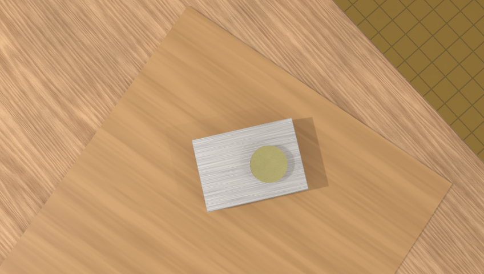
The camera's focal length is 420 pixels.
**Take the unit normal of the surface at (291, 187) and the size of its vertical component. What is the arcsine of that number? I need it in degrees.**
90

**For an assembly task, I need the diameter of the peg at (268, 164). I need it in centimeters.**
3

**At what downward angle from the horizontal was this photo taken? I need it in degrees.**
85

